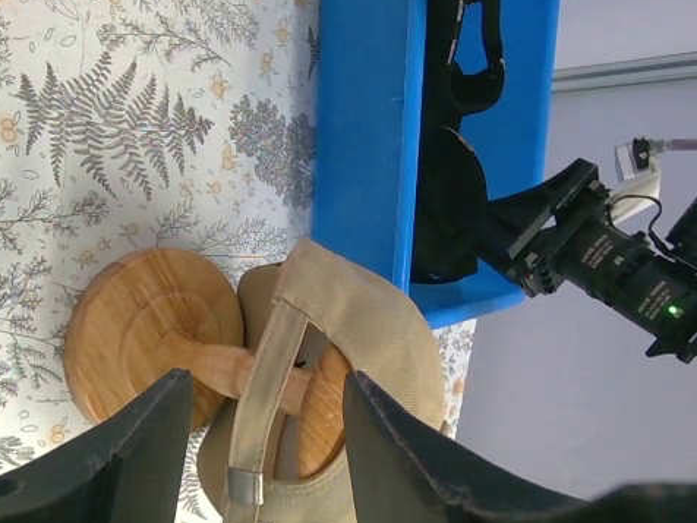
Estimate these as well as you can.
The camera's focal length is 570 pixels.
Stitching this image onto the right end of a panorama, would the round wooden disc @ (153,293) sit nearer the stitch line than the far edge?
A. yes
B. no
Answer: A
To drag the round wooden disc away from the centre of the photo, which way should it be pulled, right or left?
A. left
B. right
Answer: A
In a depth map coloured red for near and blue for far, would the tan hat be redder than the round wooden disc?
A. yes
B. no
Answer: A
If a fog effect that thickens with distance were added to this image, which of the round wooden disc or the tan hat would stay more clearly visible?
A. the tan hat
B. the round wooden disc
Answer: A
